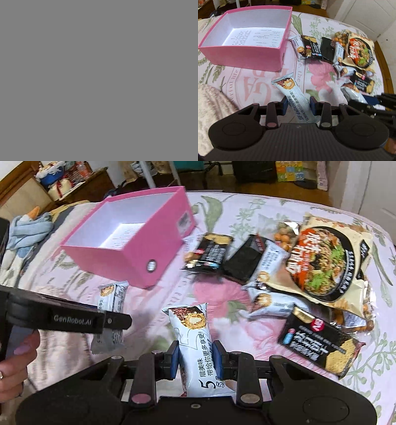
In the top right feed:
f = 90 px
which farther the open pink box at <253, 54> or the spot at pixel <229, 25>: spot at pixel <229, 25>
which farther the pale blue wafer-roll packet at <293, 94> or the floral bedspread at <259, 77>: floral bedspread
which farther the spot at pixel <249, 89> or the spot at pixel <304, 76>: spot at pixel <304, 76>
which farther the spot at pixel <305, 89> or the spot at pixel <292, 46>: spot at pixel <292, 46>
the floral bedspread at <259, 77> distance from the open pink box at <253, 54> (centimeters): 8.2
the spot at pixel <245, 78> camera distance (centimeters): 24.5
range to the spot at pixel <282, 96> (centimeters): 24.2
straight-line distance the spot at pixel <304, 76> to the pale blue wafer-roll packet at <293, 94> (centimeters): 14.2
